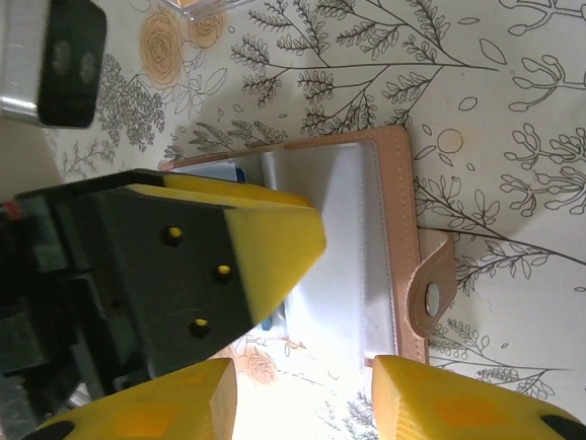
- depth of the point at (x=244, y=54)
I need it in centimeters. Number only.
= 19.1
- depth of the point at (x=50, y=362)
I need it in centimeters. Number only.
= 11.2
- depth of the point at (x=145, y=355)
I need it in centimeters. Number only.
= 11.2
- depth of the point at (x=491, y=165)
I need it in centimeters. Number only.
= 13.5
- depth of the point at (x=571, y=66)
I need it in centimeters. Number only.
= 11.5
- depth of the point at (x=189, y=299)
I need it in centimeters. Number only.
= 11.0
